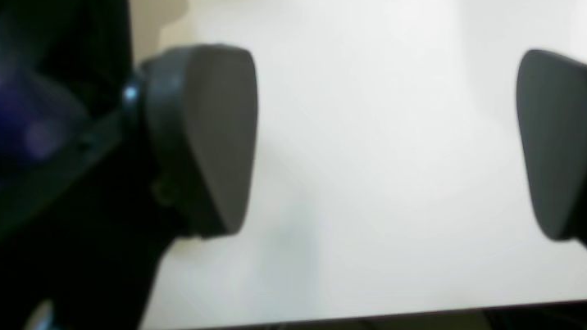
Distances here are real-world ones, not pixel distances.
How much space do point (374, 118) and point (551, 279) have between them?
0.129 meters

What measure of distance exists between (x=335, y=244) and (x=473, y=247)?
7.3 centimetres

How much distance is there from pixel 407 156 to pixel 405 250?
0.157ft

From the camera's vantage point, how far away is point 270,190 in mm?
229

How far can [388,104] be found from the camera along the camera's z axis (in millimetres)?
238

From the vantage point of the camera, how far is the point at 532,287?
22.6 centimetres

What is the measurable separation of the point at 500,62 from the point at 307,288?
0.541 feet

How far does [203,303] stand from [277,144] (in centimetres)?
7.9

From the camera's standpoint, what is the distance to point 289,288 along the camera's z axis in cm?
22.3

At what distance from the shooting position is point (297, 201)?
0.229m

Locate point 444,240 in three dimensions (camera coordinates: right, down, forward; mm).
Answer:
(79, 39, 228)

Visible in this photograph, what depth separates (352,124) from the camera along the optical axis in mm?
235

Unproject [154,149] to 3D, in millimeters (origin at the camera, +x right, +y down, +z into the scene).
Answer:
(-22, -3, 78)

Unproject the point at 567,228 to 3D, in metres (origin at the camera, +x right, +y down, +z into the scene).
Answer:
(0.049, 0.012, 0.074)

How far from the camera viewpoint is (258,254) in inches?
8.85

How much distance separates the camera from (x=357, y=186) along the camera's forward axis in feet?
0.758

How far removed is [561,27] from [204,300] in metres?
0.253

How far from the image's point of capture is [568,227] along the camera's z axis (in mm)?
74
